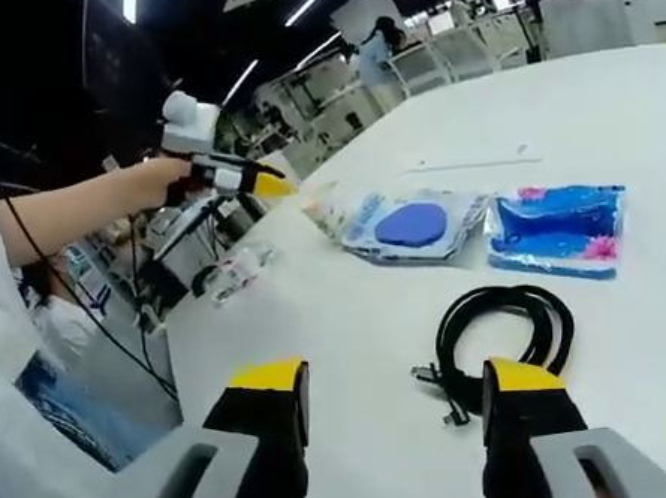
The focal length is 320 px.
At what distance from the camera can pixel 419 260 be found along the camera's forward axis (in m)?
0.34

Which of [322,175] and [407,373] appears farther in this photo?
[322,175]

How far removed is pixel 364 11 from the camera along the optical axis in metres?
4.64

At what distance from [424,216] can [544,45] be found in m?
3.28

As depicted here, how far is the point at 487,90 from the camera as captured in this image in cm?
70.2

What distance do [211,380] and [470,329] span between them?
36.6 centimetres

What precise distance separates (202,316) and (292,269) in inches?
10.00

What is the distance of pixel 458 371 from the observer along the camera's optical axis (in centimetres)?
20.1

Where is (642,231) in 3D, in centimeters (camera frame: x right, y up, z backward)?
(26.2, 0.8, -17.3)

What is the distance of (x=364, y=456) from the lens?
0.675 ft

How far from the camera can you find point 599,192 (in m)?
0.21

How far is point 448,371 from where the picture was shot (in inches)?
8.08

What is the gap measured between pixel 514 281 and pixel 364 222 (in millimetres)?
262

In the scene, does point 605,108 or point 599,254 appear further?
point 605,108

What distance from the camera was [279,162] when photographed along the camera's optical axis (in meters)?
2.35

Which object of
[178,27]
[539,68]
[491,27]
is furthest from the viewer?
[178,27]

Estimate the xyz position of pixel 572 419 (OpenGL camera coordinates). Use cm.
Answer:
(5.8, -4.7, -5.5)

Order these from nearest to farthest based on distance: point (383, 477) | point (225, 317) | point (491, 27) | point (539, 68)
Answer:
point (383, 477) < point (225, 317) < point (539, 68) < point (491, 27)

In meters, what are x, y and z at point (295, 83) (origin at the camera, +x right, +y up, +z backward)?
(-0.766, 2.929, -5.088)

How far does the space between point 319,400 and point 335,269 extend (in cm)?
20.4

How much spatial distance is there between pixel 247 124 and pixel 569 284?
5777 mm

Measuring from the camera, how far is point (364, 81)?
318.4 cm

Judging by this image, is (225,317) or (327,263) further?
(225,317)
